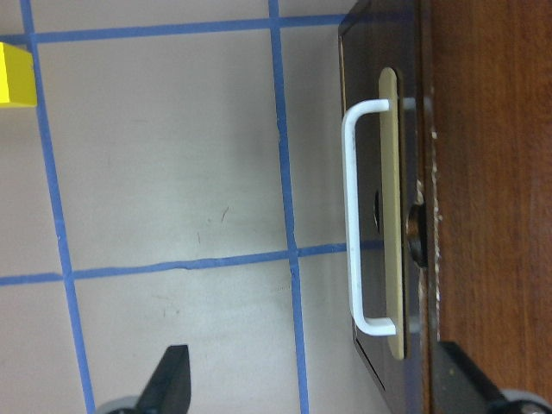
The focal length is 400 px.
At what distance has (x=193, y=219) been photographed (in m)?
0.43

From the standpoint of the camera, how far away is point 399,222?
272 mm

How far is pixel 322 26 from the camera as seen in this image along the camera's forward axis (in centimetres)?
40.9

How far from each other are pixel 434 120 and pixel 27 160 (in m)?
0.39

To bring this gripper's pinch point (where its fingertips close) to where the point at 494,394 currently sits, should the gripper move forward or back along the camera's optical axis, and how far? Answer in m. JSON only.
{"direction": "back", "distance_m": 0.050}

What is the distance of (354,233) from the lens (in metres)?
0.29

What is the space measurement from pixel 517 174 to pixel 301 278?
26.5 centimetres

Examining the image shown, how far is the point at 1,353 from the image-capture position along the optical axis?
1.420ft

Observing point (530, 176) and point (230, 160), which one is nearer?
point (530, 176)

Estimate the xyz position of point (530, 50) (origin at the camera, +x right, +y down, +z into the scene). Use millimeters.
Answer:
(137, -86, 216)

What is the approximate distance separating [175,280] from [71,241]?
0.12m

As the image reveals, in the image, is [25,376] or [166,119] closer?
[166,119]

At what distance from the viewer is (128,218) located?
423 millimetres

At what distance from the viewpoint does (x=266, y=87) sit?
1.358ft

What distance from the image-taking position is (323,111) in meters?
0.42

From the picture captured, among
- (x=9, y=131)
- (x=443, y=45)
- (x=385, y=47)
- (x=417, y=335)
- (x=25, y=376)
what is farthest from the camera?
(x=25, y=376)

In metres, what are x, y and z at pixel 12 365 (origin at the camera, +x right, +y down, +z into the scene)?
(-0.291, 0.172, 0.436)

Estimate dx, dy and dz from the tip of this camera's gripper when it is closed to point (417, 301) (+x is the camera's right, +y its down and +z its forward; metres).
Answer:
(0.075, 0.001, 0.091)

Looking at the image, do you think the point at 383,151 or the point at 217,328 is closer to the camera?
the point at 383,151

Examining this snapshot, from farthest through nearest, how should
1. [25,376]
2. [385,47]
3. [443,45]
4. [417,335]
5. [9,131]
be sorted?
[25,376] → [9,131] → [385,47] → [417,335] → [443,45]

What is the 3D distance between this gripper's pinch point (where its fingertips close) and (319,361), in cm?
32.9

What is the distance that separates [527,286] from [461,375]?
14.7cm

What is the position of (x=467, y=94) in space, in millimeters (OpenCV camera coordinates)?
(103, -62, 217)

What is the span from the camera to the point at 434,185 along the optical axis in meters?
0.22

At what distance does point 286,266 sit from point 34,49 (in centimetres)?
33.7

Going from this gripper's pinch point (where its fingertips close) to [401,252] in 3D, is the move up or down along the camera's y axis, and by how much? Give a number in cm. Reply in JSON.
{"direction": "up", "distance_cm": 2.7}

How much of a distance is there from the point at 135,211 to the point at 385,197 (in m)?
0.27
